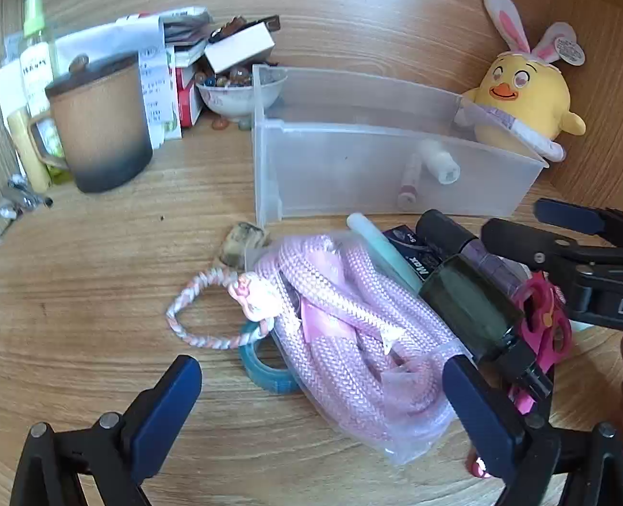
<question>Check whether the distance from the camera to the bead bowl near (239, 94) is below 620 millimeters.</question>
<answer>Yes.</answer>
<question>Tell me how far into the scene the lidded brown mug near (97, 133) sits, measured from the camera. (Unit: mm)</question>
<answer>177 millimeters.</answer>
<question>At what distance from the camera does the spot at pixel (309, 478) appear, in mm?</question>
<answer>102 millimeters.</answer>
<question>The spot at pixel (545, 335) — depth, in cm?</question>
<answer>14 centimeters.</answer>
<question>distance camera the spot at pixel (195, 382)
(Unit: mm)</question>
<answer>95 millimeters.</answer>
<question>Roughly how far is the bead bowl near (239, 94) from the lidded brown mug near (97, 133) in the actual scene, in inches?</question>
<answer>6 inches.</answer>
